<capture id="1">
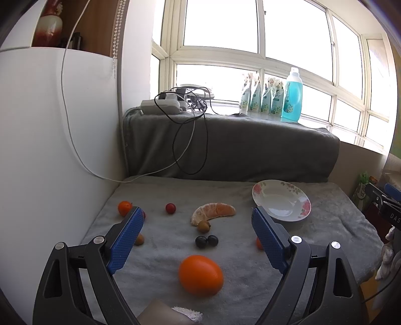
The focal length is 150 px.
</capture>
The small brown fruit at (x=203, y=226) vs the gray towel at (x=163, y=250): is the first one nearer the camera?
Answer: No
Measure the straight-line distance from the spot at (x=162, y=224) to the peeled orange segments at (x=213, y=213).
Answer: 12.2 cm or so.
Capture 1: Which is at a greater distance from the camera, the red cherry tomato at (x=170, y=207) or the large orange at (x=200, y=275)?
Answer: It would be the red cherry tomato.
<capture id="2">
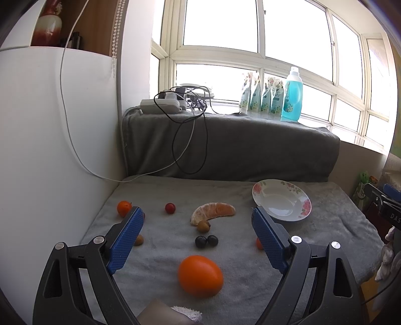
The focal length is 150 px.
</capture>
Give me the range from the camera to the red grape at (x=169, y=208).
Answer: The depth is 34.9 cm.
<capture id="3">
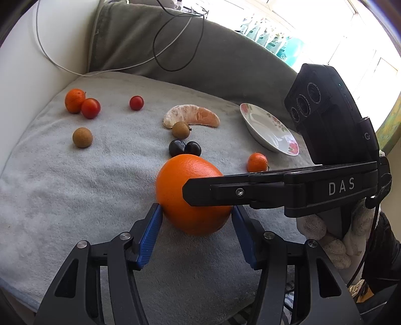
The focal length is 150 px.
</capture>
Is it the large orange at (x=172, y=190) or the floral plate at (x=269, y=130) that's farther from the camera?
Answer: I'd go with the floral plate.
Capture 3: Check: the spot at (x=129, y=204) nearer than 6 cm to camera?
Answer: No
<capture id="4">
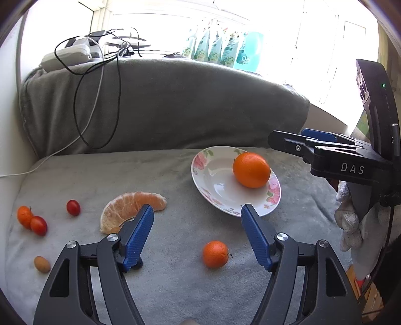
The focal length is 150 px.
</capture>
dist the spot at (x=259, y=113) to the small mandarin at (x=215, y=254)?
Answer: approx 36.0 cm
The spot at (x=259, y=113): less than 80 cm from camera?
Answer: Yes
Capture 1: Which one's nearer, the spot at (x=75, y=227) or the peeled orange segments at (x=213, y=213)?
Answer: The spot at (x=75, y=227), by the look of it.
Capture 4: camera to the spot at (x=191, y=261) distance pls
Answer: Somewhere near 17.6 cm.
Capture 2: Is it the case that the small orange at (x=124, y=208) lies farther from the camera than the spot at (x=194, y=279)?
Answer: Yes
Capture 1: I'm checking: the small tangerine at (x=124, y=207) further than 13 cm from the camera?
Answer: Yes
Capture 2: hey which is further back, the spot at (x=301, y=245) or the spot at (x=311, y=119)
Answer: The spot at (x=311, y=119) lies farther out.
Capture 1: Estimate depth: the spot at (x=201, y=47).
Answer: Its depth is about 89.9 cm.
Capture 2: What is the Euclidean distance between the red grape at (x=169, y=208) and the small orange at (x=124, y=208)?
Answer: 10.8 cm or so.
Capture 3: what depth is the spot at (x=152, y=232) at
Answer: The camera is 9.1 cm from the spot at (x=152, y=232).
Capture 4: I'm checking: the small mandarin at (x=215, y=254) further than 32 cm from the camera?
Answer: No
